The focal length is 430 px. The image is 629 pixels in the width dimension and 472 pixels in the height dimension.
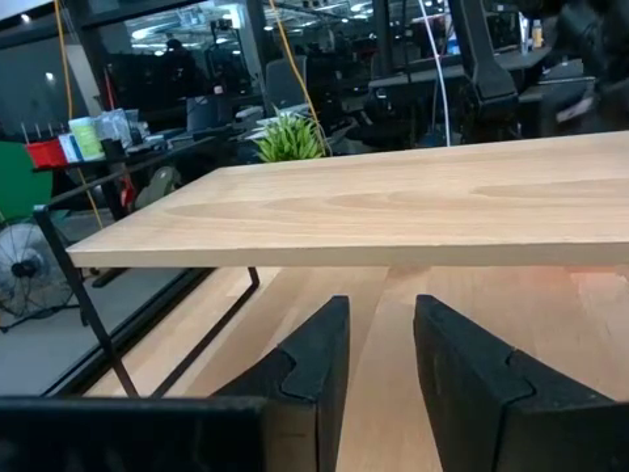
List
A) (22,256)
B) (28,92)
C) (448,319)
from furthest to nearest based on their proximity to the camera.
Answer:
(28,92), (22,256), (448,319)

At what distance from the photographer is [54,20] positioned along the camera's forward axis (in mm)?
3886

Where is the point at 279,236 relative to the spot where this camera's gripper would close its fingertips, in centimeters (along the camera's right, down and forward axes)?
(-3.7, -2.0, 13.5)

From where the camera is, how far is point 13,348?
7.973 ft

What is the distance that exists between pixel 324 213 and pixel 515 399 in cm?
21.5

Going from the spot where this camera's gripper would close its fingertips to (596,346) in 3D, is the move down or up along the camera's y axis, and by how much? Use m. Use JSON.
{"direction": "down", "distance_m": 0.065}

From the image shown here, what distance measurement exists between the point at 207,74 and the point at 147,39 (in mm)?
612

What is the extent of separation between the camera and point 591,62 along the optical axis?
41.7 centimetres

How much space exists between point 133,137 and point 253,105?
0.986 m

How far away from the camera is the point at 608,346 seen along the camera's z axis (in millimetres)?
304

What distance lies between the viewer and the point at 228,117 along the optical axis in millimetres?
3397

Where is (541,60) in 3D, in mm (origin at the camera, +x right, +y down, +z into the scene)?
(646, -497, 1157)

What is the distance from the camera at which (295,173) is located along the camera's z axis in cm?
37.7

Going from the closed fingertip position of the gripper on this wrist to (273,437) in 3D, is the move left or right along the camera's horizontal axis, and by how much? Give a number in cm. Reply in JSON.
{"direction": "left", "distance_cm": 2.2}

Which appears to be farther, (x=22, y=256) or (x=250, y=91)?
(x=250, y=91)

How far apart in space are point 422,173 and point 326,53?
10.221 feet

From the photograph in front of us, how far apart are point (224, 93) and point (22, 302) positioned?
2.064 meters

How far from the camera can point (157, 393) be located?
0.366 metres

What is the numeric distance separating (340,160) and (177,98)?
146.42 inches

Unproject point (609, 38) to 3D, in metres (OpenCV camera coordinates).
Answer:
(0.291, -0.195, 0.395)

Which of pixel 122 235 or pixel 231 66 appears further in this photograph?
pixel 231 66

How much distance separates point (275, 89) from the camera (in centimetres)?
312.4

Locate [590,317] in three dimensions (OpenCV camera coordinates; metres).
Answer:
(0.233, 0.069, 0.339)

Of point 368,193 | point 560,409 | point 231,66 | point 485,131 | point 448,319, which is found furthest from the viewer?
point 231,66

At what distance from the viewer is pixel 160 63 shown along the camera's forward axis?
12.143 ft

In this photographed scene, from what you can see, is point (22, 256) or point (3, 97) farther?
point (3, 97)

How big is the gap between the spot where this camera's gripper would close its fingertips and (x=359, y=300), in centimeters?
33.6
